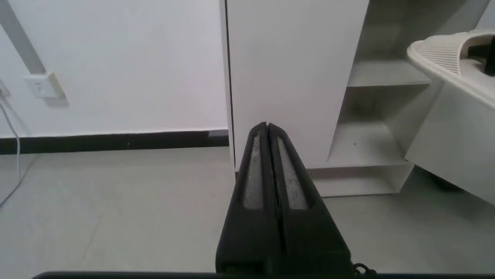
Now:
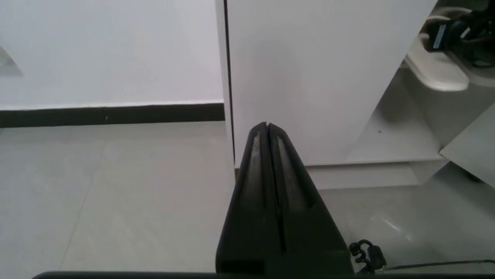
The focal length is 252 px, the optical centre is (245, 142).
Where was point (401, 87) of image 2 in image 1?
[370, 111]
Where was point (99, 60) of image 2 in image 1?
[129, 95]
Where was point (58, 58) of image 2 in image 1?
[98, 93]
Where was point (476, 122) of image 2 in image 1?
[422, 128]
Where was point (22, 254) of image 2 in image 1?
[51, 251]
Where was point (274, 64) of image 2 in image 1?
[261, 80]
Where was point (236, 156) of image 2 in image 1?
[236, 161]
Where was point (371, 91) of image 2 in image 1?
[333, 100]
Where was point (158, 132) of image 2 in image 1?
[171, 154]
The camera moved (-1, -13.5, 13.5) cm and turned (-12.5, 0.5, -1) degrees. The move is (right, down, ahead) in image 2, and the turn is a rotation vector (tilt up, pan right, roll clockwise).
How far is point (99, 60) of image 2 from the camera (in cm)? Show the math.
Same point in image 1: (129, 95)
Lens distortion: small
With the camera's turn undone = (129, 95) rotated by (12.5, -0.5, 1) degrees = (120, 32)
Shift in y = 32 − 60 = -28 px
Pixels from centre = 32 − 142 = -110 px
Depth = (focal length × move down − pixels from centre × move ahead) ÷ shift = (252 × (-13.5) − (-110) × 13.5) ÷ (-28) = (-3402 − (-1485)) ÷ (-28) = -1917 ÷ (-28) = 68.5 cm
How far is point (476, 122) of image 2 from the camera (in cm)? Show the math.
Same point in image 1: (422, 128)
Lens distortion: too large to triangulate
Depth by eye ≈ 52.2 cm
